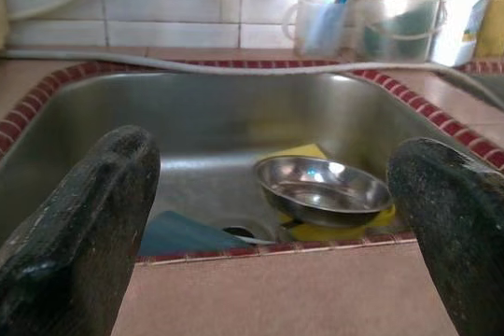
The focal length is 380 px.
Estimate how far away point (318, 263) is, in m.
0.193
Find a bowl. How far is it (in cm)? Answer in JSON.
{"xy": [321, 191], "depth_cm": 42.7}
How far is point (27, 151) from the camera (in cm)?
32.0
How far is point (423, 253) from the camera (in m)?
0.087
